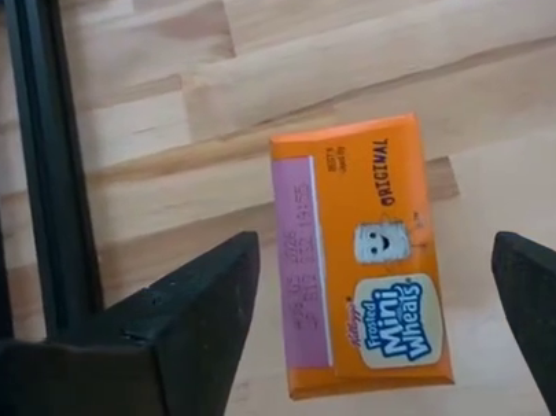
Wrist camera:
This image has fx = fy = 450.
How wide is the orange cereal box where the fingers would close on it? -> 41mm
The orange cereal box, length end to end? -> 69mm
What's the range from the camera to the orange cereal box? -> 115mm
